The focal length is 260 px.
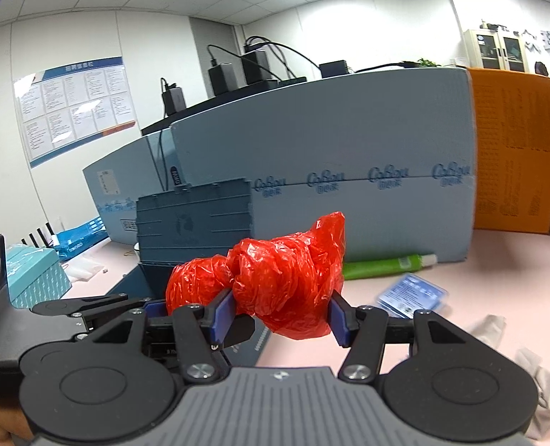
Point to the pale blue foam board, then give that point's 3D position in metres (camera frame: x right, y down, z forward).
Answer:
(322,161), at (0.065, -0.084, 0.351)

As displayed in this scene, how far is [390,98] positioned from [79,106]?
2.48 metres

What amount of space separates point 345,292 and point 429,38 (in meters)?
4.00

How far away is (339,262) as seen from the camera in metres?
0.13

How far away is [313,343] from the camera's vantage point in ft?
0.93

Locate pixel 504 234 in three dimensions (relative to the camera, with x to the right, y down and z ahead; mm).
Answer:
(413, 18, 347)

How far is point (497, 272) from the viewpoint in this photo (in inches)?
11.11

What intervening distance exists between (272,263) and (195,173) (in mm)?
375

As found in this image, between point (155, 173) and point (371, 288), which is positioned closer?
point (371, 288)

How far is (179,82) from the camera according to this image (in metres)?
2.69

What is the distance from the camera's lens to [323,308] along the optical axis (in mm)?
124

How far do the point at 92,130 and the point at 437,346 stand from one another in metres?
2.58

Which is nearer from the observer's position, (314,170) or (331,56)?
(314,170)

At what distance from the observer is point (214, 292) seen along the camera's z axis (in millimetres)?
142

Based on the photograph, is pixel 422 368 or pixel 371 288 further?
pixel 371 288

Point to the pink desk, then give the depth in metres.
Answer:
[490,257], 0.315 metres

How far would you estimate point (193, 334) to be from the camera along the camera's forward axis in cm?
7.5

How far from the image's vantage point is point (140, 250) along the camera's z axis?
0.37m

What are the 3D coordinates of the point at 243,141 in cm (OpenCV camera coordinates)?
(-4.8, -12.4, 38.7)
